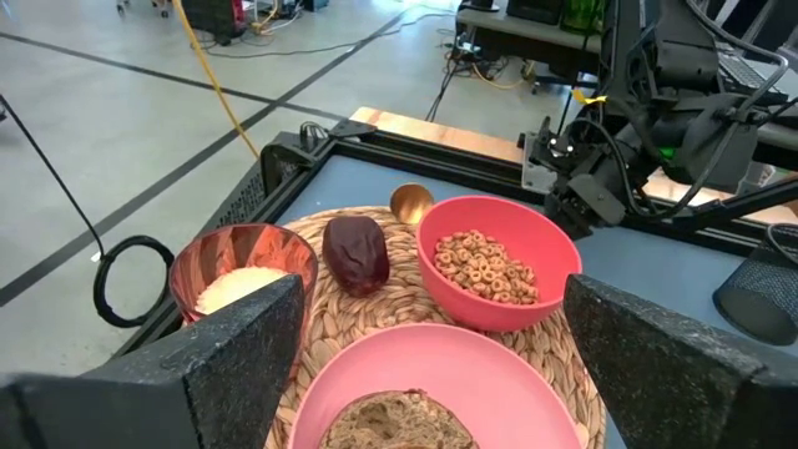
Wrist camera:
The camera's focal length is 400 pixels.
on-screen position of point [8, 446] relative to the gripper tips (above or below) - Below.
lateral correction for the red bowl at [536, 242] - Right.
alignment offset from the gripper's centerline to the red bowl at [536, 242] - Right by 12.5 cm, down by 9.7 cm.
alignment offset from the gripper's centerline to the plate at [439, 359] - Right by 2.0 cm, down by 16.1 cm.
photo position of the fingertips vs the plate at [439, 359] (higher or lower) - Higher.
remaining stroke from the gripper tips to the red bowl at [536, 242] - 28.2 cm.
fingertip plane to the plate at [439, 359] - 18.1 cm.
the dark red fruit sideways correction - Left by 5.6 cm.
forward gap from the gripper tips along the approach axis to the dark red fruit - 24.6 cm.
